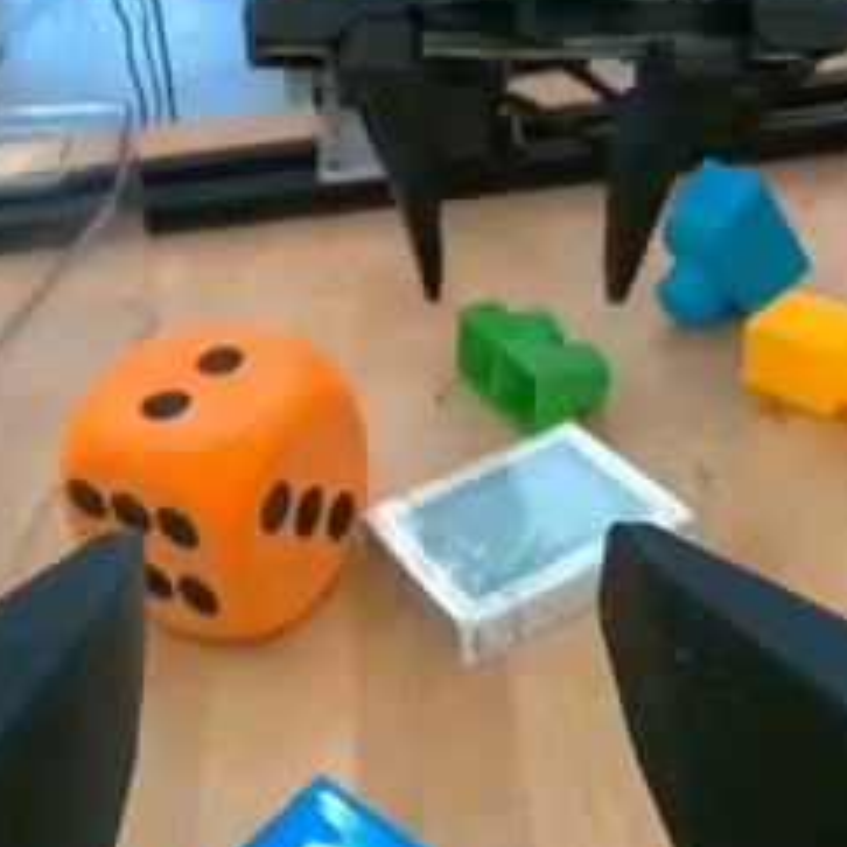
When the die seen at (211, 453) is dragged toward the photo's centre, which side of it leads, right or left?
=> right
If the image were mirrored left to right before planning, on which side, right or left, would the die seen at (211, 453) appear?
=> right
